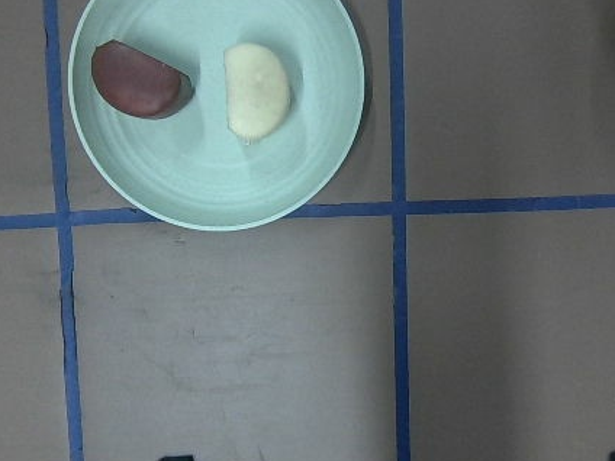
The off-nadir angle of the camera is 5°.
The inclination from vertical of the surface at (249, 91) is 86°.
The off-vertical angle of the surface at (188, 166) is 87°.
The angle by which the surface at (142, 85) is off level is 2°.
